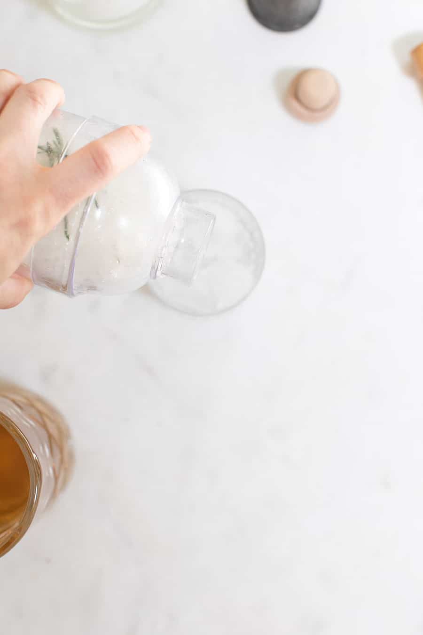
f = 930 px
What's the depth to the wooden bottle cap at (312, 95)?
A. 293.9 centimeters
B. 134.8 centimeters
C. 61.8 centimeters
C
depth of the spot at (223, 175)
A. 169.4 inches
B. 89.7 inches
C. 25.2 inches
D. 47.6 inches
C
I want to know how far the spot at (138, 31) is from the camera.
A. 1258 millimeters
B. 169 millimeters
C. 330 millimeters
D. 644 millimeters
D
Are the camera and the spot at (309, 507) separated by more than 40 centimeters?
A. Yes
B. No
A
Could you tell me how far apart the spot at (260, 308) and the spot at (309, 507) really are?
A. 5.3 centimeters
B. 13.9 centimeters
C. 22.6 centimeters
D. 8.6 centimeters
B
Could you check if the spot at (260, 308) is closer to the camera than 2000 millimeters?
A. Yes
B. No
A
